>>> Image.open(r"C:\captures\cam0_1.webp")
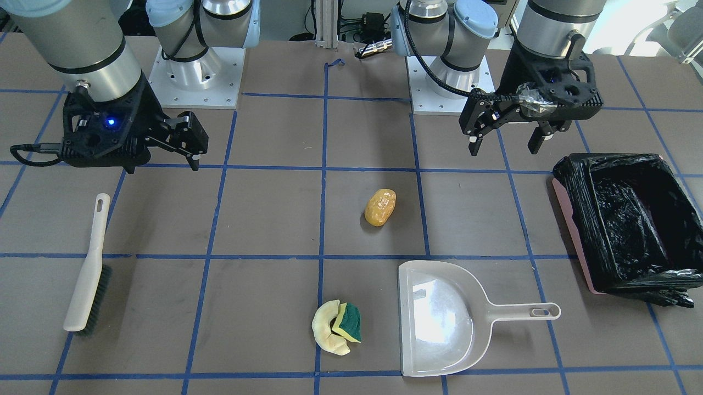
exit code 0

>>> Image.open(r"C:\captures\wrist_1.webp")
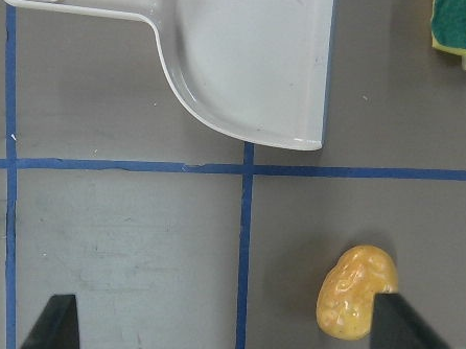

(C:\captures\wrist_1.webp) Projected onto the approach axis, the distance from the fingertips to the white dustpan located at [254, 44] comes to 13.5 inches.
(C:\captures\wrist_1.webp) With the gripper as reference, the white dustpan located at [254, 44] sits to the right.
